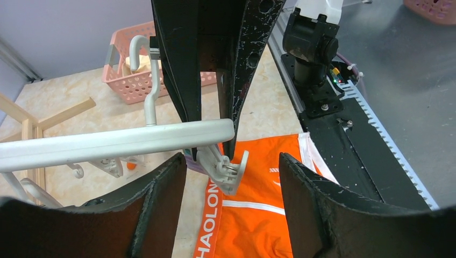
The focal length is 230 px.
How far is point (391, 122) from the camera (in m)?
0.41
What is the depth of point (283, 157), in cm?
13.8
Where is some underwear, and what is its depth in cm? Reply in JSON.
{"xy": [244, 228], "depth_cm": 33.8}
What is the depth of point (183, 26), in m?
0.12
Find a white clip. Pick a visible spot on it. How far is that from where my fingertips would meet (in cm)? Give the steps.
Where the fingertips would meet: at (231, 159), depth ≈ 14.9 cm
White clip: at (225, 172), depth ≈ 14.6 cm
Ahead = object depth − fingertip depth = 14.6 − 14.9 = -0.3 cm
Right of the fingertips ≈ -0.4 cm
Down from the fingertips ≈ 0.8 cm
Total distance = √(ahead² + right² + down²) = √((-0.3)² + (-0.4)² + 0.8²) = 0.9 cm
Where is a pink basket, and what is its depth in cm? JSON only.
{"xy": [132, 86], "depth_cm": 50.7}
